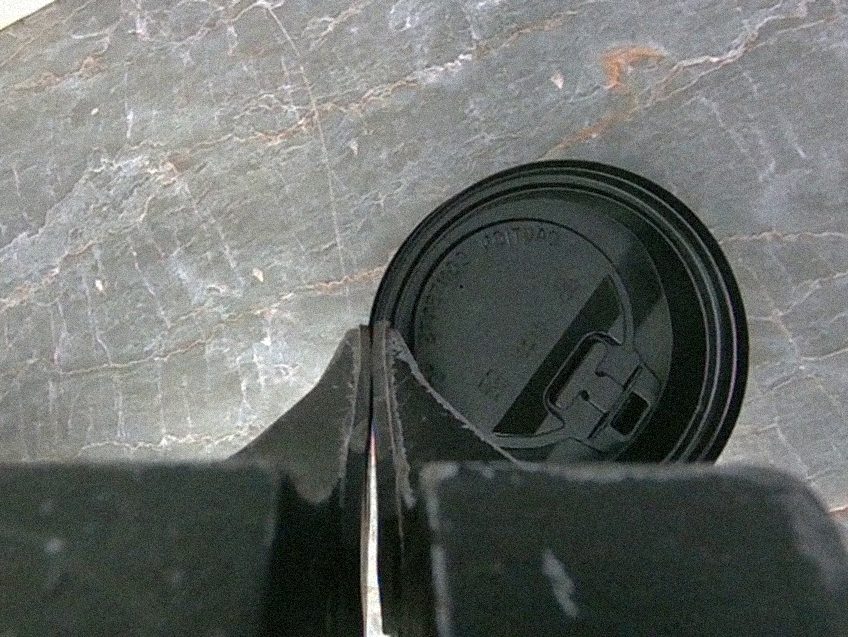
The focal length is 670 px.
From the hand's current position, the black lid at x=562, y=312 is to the right.
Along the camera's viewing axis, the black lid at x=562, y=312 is 177 mm out.
